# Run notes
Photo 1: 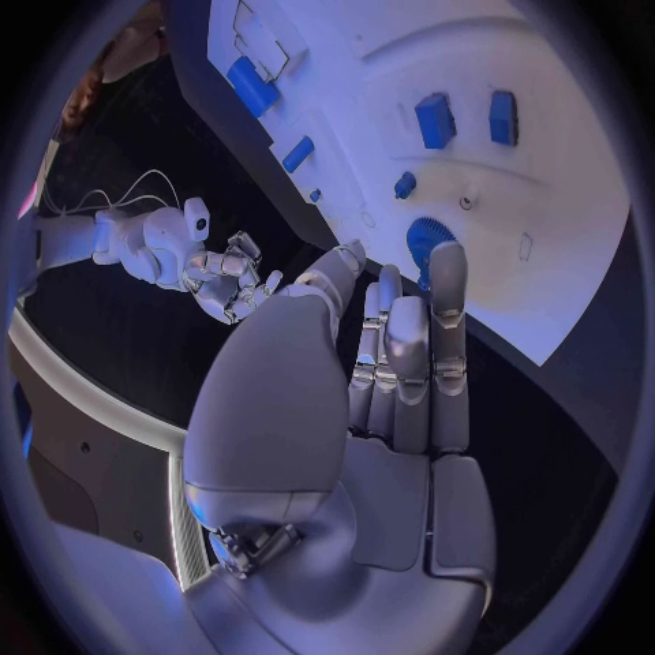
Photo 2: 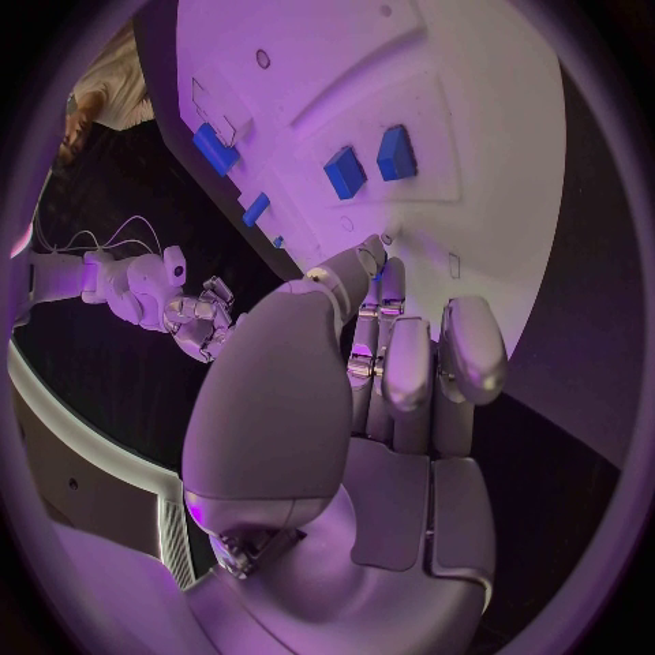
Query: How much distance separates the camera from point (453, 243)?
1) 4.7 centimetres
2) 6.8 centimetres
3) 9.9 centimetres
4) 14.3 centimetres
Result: 3
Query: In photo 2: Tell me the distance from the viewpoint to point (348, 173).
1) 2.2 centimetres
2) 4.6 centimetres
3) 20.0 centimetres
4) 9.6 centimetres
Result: 4
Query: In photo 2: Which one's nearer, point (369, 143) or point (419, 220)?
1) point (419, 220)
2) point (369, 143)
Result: 2
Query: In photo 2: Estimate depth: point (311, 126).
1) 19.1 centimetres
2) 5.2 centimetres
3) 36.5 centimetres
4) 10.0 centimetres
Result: 4
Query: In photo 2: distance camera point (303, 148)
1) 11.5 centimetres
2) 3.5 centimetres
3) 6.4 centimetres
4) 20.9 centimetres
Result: 1
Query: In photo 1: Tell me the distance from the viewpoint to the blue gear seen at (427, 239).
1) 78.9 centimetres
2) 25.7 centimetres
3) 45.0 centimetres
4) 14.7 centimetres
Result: 4
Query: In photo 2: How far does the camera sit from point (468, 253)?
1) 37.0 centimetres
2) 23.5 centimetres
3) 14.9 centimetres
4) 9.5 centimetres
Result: 4
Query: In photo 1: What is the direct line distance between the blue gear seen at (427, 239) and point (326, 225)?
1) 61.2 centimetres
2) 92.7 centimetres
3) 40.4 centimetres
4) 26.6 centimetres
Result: 4
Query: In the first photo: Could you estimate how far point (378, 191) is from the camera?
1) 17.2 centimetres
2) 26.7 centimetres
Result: 1
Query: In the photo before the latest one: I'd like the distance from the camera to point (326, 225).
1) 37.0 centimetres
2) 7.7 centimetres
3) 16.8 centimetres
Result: 1
